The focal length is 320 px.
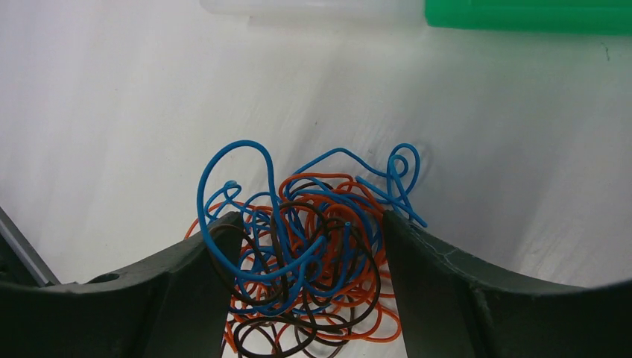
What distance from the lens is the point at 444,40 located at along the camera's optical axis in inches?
5.78

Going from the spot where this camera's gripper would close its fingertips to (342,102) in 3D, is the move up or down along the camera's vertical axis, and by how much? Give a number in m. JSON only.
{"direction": "up", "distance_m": 0.057}

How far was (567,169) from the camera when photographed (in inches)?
4.91

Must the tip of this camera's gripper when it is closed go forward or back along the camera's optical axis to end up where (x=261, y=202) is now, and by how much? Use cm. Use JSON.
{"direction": "forward", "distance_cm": 3.9}

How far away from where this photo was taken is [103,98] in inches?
10.39

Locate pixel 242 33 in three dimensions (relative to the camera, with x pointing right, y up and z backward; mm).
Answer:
(-45, 91, -200)

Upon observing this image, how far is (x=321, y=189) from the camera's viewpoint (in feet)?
0.542

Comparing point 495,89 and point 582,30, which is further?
point 495,89

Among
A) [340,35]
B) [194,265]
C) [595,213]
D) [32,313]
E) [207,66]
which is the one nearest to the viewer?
[32,313]

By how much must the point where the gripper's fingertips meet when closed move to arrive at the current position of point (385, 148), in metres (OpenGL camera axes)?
(0.036, 0.032, -0.008)

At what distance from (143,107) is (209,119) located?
0.227ft

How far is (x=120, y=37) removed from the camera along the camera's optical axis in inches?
10.07

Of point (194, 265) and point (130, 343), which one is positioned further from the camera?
point (194, 265)

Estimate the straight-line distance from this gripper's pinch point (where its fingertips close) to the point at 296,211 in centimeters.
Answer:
1.1

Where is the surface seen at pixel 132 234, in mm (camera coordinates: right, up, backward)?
(-138, -41, -243)

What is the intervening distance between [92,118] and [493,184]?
302mm

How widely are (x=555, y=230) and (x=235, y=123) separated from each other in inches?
6.75

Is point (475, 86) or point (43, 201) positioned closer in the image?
point (475, 86)

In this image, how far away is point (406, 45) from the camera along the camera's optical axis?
6.07 inches

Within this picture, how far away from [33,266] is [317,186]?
0.308m

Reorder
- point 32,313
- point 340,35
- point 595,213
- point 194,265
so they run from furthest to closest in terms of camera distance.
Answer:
point 340,35
point 595,213
point 194,265
point 32,313

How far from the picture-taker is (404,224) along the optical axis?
120 mm

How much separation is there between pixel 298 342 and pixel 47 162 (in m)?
0.296

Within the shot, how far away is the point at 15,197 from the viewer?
32.9 centimetres

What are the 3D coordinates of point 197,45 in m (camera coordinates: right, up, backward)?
(-0.079, 0.091, -0.217)

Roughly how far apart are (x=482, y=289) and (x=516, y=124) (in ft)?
0.324

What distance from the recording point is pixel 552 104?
5.03 inches
